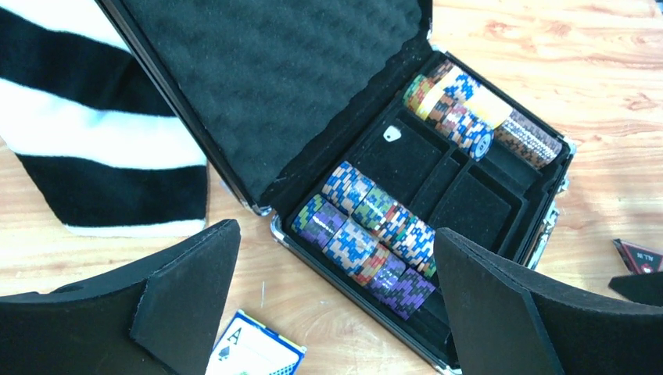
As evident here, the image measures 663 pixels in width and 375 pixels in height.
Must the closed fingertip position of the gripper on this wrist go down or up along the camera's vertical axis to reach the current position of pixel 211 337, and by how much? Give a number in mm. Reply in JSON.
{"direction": "down", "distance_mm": 34}

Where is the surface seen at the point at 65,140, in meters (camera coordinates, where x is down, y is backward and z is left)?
(-0.042, -0.277, 0.226)

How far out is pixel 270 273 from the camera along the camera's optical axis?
0.306m

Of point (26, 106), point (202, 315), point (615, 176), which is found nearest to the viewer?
point (202, 315)

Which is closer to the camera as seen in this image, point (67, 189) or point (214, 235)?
point (214, 235)

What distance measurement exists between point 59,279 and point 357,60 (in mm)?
319

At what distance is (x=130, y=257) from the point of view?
0.942ft

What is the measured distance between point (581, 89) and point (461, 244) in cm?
50.4

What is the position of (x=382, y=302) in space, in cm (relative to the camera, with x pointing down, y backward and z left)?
(9.6, -28.8, -3.9)

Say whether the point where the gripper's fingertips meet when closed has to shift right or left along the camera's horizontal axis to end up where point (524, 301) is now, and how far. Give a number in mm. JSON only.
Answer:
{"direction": "right", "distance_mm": 44}

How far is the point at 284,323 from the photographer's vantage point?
0.294 metres

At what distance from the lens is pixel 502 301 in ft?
0.286

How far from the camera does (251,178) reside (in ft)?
0.890

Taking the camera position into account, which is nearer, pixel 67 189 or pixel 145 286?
pixel 145 286

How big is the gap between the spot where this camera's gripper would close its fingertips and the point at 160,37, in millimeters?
139

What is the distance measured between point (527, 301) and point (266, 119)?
226 mm

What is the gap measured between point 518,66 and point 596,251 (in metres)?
0.263

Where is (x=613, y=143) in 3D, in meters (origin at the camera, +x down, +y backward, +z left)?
(-0.065, -0.456, -0.377)

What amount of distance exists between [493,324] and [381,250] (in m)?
0.197

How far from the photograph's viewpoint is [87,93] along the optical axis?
0.284 metres

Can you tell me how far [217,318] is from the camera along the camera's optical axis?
0.416 ft

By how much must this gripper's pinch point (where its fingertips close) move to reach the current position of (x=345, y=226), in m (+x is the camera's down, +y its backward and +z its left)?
(0.011, -0.138, -0.008)

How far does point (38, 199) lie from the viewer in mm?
288

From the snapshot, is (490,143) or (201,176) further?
(490,143)

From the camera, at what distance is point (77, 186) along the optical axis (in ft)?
0.909

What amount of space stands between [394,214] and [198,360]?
0.215 metres

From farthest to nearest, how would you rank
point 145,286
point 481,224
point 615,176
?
point 615,176 → point 481,224 → point 145,286
